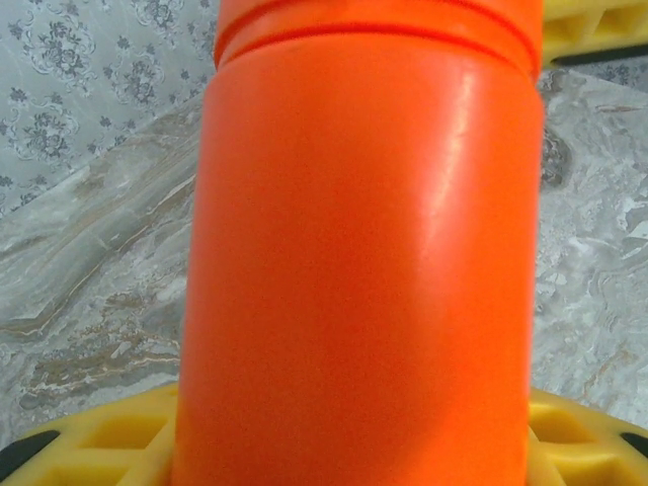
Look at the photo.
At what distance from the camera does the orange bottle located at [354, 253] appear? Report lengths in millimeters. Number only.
47

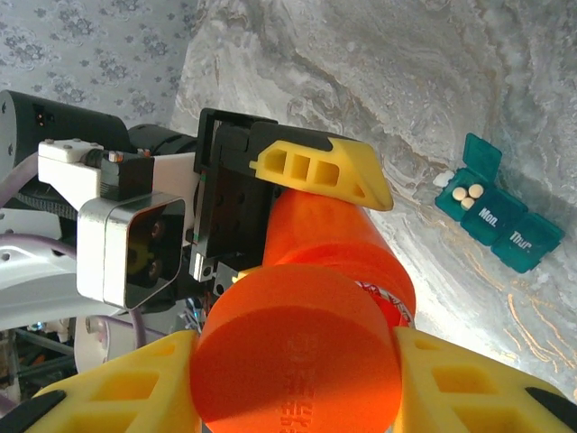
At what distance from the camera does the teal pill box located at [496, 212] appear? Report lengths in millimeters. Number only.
262

